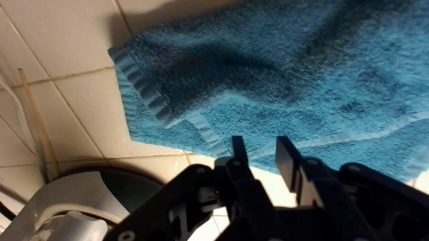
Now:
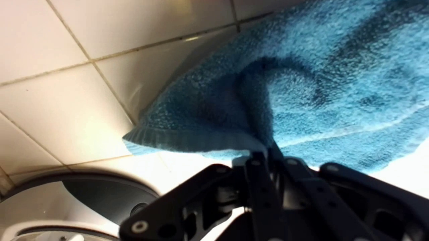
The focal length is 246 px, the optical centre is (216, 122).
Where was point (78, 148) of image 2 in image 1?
[119, 142]
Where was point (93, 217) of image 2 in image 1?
[117, 209]
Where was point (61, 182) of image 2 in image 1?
[98, 172]
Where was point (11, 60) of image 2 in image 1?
[83, 55]
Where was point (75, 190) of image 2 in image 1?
[108, 182]
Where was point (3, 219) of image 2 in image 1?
[45, 198]
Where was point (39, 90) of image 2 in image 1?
[98, 84]
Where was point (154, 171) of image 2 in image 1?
hidden
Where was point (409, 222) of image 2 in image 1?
on the gripper
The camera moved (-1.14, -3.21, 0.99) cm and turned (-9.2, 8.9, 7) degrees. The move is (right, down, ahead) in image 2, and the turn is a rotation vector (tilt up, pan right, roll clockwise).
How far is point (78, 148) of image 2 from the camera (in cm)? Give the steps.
In image 1: (119, 142)
Lens distortion: small
Without the rotation = (119, 142) rotated by (9.2, -8.9, -7) degrees = (73, 117)
Parallax in y = 117 - 148 = -31 px
Pixels from centre = 117 - 122 = -5 px
Depth = (focal length · move down - pixels from centre · move ahead) / parallax = (246 · (-3.21) - (-5) · 0.99) / (-31) = (-789.66 - (-4.95)) / (-31) = -784.71 / (-31) = 25.3 cm
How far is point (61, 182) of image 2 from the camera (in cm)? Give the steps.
In image 1: (98, 172)
Lens distortion: small
Without the rotation = (98, 172) rotated by (9.2, -8.9, -7) degrees = (56, 152)
Parallax in y = 152 - 182 = -30 px
Pixels from centre = 152 - 122 = 30 px
Depth = (focal length · move down - pixels from centre · move ahead) / parallax = (246 · (-3.21) - 30 · 0.99) / (-30) = (-789.66 - 29.7) / (-30) = -819.36 / (-30) = 27.3 cm
